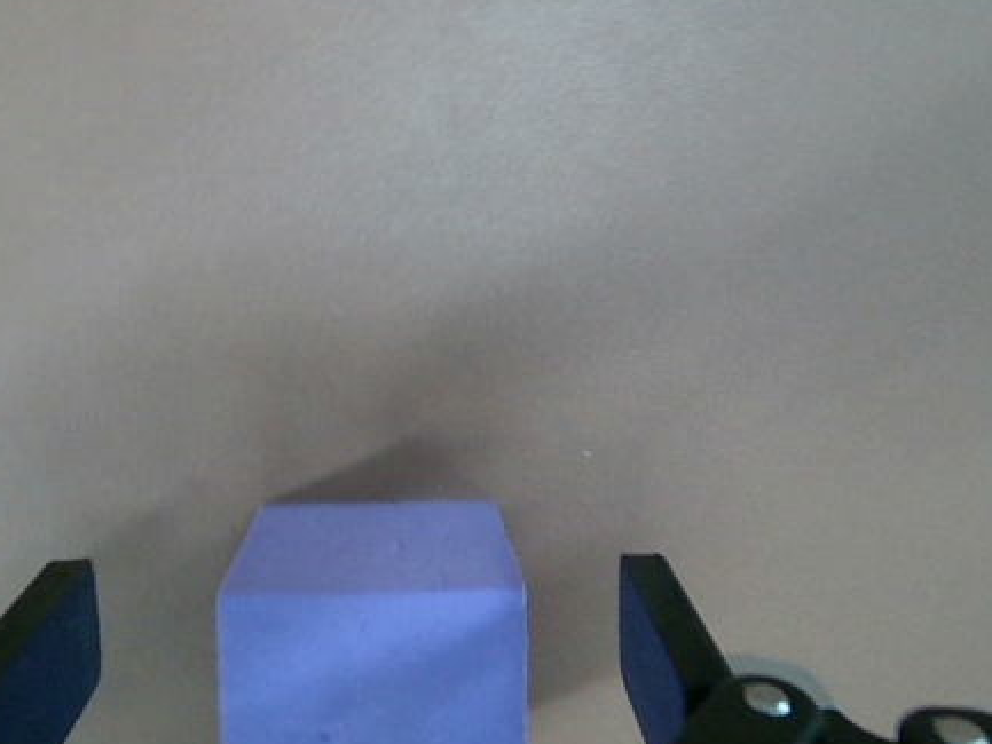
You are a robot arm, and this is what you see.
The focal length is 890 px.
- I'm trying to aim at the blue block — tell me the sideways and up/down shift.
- Right 0.3 centimeters / down 1.6 centimeters
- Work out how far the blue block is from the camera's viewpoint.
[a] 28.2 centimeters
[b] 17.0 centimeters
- [b] 17.0 centimeters
